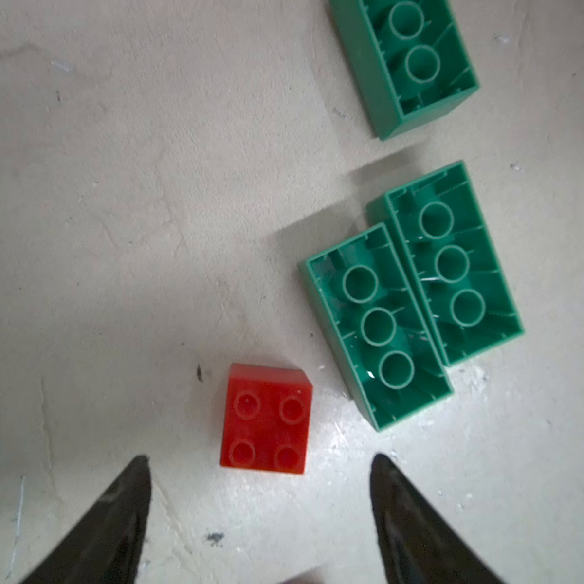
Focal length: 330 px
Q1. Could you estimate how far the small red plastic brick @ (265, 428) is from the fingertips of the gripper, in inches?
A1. 1.0

